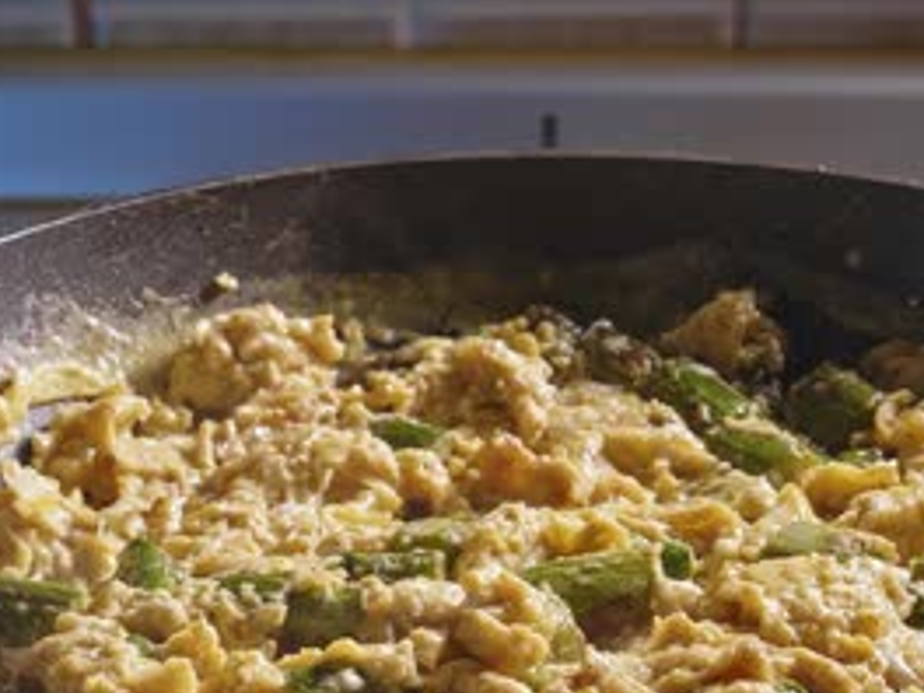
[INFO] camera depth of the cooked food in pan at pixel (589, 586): 51.8 centimeters
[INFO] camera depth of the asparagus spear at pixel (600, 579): 51.9 centimeters
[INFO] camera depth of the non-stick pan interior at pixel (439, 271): 60.5 centimeters
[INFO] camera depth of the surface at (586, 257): 60.6 centimeters
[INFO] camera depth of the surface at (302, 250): 59.8 centimeters
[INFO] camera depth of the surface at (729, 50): 71.3 centimeters
